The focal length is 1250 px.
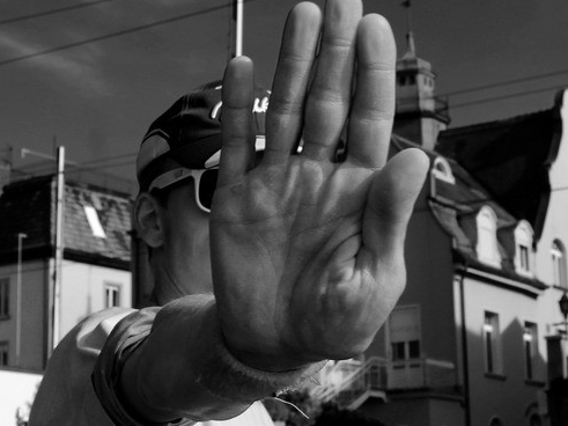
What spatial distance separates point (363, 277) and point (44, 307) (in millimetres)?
45641

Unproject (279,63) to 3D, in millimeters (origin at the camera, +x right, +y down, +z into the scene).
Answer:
(-6, -186, 1546)

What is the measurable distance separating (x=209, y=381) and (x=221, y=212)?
0.22 m

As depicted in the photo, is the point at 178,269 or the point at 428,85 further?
the point at 428,85

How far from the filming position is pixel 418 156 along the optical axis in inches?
57.0

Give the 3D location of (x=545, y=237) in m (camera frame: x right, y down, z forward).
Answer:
(8.49, 0.80, 41.45)

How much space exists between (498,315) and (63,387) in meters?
36.5

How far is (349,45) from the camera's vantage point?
1.51 meters

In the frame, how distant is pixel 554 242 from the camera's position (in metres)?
42.2

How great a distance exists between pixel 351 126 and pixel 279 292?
22 cm

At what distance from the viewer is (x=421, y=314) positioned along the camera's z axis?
119 feet

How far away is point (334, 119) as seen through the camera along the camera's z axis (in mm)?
1515

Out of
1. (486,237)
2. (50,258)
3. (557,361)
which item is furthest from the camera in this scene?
(50,258)

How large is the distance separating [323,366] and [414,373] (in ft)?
112

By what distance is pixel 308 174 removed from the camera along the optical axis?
1530 millimetres

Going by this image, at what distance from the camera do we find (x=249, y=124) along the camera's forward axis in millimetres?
1575

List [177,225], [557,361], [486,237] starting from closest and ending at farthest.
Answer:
[177,225], [557,361], [486,237]

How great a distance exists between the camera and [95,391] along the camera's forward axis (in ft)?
6.28

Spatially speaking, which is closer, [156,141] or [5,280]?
[156,141]

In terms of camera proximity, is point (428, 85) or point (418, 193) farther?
point (428, 85)

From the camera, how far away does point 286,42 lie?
5.03 ft

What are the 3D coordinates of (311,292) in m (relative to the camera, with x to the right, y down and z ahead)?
(0.03, 0.09, 1.48)

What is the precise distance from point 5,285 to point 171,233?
46674 mm
